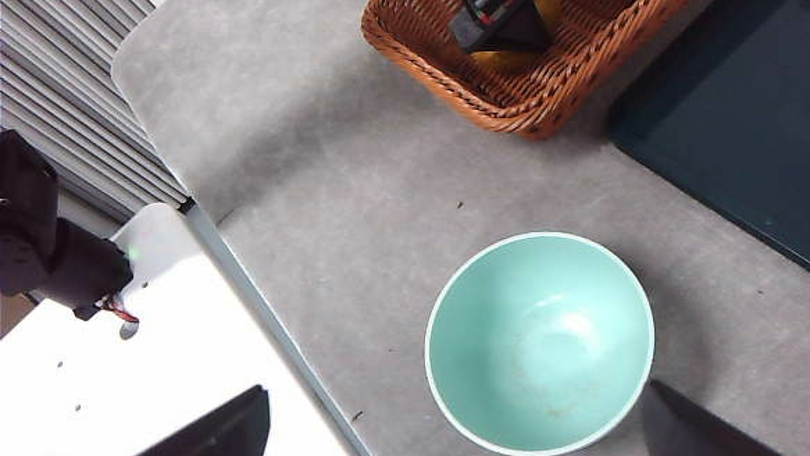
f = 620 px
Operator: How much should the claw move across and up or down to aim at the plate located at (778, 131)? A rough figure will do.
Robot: 192 mm right and 4 mm up.
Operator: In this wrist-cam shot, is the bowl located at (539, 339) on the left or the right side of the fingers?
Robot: Right.
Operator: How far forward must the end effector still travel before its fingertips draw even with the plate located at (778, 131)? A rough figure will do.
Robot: ~271 mm.
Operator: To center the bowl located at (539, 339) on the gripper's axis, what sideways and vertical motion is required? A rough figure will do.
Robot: 50 mm right and 112 mm down.
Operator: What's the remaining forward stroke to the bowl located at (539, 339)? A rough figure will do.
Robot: ~226 mm.
